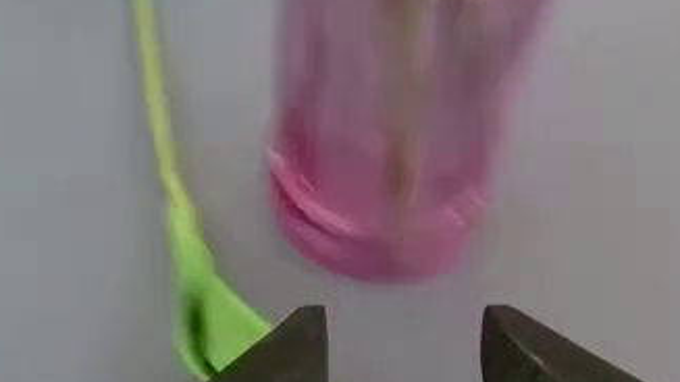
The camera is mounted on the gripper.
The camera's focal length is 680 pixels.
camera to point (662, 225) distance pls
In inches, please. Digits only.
8.6
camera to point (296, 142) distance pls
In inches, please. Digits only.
7.0
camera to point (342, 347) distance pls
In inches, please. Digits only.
7.1
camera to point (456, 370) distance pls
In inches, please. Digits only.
7.1
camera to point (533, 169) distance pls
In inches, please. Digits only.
9.1
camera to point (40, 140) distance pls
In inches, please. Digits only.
8.6
